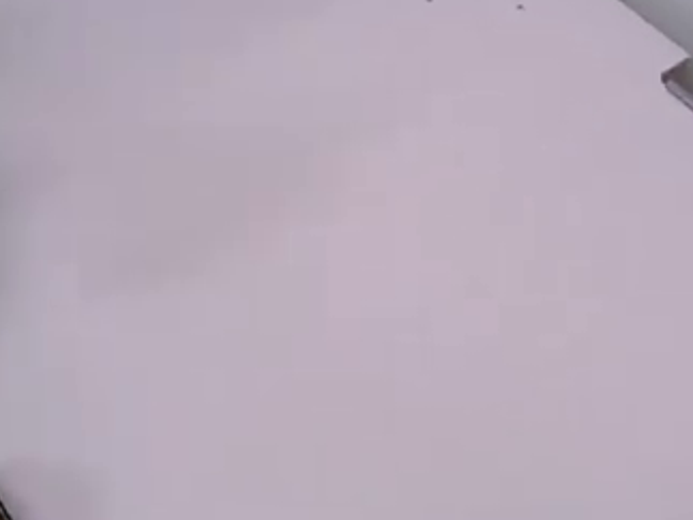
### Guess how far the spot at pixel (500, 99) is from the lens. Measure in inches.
Seen from the camera, the spot at pixel (500, 99) lies at a depth of 16.2 inches.

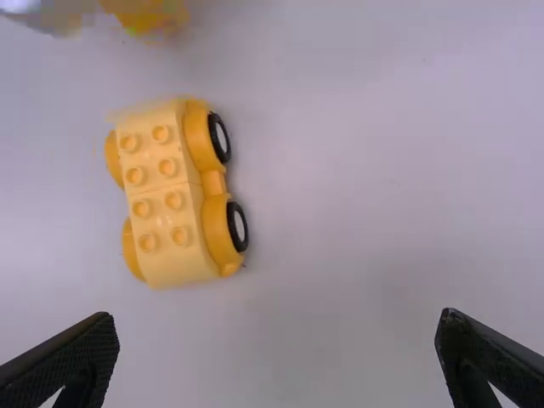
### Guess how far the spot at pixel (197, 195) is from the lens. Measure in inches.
Seen from the camera, the spot at pixel (197, 195) lies at a depth of 6.3 inches.

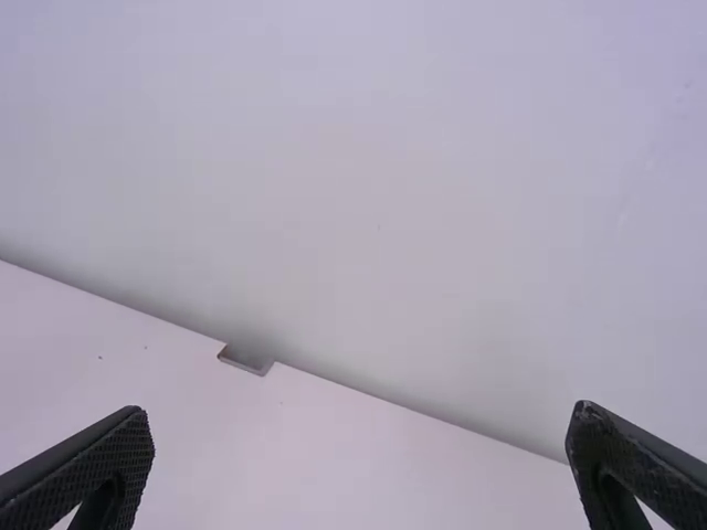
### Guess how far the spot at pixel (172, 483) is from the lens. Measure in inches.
Seen from the camera, the spot at pixel (172, 483) lies at a depth of 15.1 inches.

